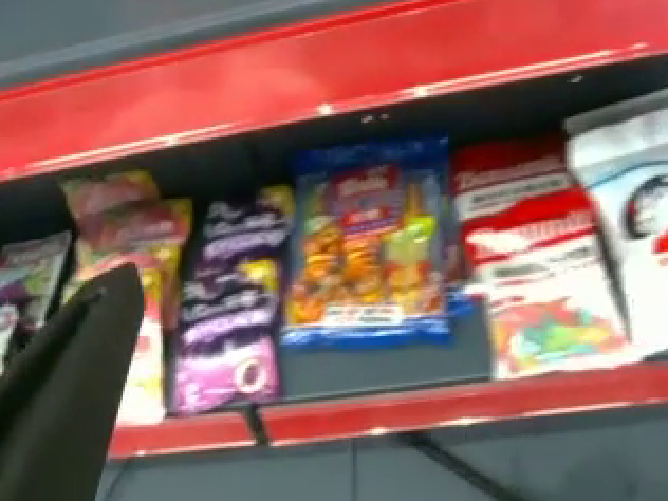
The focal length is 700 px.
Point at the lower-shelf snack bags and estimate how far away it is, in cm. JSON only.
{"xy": [364, 237], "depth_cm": 69.8}
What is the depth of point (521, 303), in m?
0.636
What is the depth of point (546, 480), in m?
0.973
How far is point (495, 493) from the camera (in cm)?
97.5
